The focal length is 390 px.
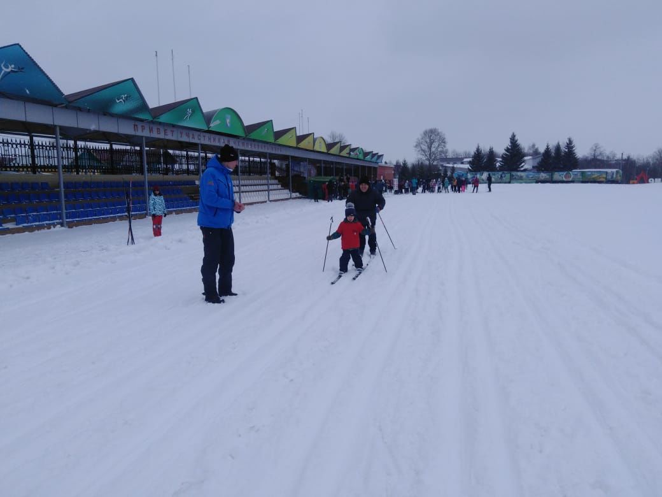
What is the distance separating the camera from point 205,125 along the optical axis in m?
16.1

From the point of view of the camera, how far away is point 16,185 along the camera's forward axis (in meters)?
12.6

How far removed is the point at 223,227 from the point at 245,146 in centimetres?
1580

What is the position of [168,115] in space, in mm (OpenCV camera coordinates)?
(-5925, -4858, 14328)

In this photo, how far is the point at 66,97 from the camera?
11133mm

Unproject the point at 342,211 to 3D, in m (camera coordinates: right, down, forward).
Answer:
(0.55, -1.75, 18.50)

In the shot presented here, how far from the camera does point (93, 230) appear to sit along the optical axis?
1145cm

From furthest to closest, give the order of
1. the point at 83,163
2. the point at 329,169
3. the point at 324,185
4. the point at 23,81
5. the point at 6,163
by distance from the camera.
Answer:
1. the point at 329,169
2. the point at 324,185
3. the point at 83,163
4. the point at 6,163
5. the point at 23,81

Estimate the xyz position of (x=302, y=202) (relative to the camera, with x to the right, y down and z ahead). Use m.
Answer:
(-1.71, -2.69, 23.22)

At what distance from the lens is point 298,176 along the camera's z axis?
28500 mm

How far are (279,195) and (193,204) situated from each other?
326 inches

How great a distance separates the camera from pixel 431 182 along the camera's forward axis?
4134 cm

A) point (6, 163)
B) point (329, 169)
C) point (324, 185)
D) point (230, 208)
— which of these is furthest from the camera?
point (329, 169)

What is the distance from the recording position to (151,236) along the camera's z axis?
10453 mm

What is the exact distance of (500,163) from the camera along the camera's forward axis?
7094 centimetres

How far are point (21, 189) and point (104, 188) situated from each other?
2.90m

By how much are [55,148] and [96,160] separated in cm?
195

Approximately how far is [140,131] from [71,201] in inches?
130

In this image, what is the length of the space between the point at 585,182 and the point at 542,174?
205 inches

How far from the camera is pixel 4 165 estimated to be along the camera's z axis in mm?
13562

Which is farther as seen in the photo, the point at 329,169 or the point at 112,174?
the point at 329,169

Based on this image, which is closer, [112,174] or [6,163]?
[6,163]
